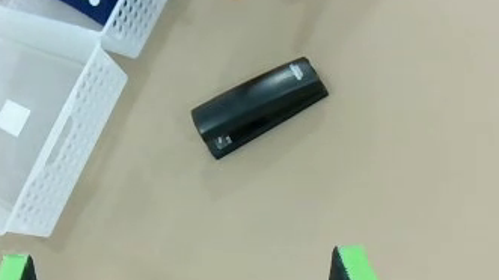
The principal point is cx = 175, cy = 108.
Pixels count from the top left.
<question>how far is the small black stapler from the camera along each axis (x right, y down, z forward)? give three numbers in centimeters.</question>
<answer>(6.3, 0.0, 45.6)</answer>
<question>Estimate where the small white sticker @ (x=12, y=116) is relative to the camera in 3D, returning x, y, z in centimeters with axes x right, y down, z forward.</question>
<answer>(-19.8, 0.9, 64.7)</answer>
